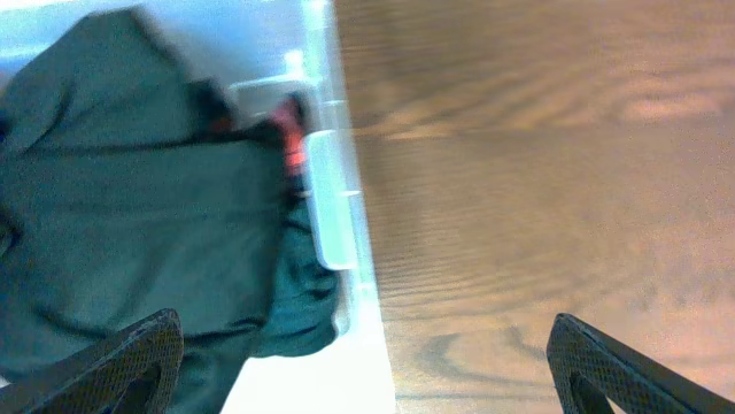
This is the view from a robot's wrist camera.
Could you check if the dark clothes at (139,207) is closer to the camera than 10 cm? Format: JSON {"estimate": false}
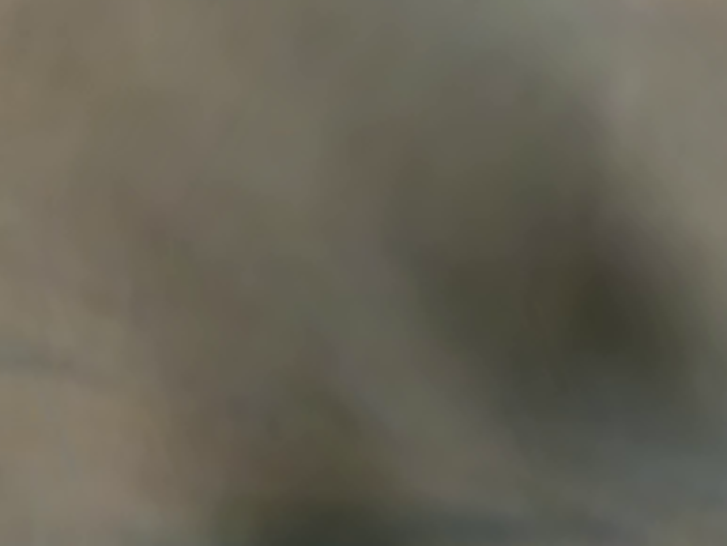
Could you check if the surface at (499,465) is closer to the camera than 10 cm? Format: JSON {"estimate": false}
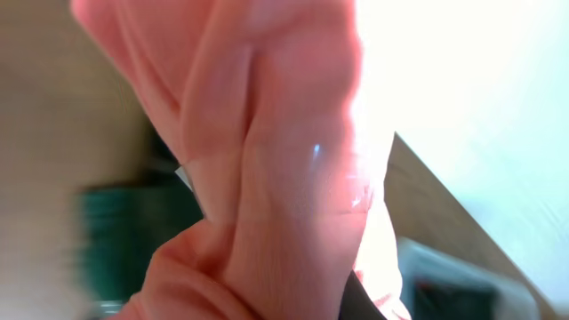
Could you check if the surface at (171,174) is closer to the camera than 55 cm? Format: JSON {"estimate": true}
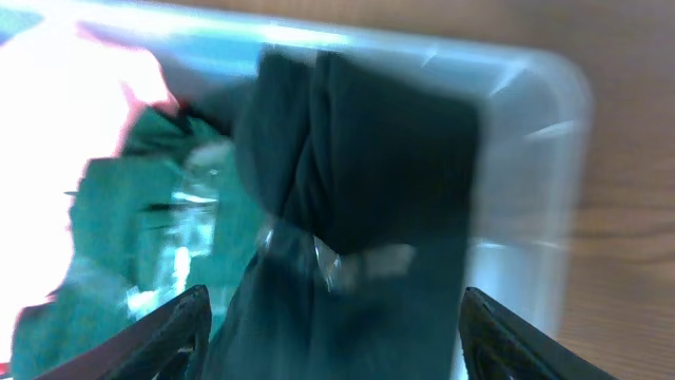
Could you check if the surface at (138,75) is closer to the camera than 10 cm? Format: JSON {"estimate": false}
